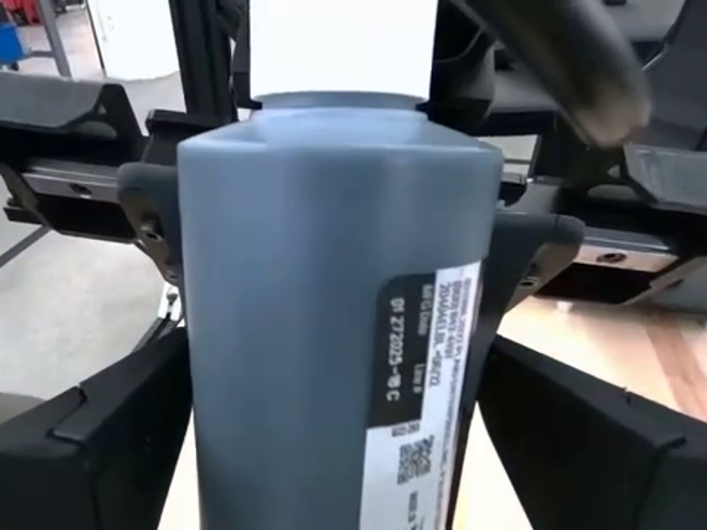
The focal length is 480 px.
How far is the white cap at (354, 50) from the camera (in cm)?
7.4
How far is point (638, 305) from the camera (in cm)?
38.7
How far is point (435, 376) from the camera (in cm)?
7.3
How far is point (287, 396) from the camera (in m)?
0.070
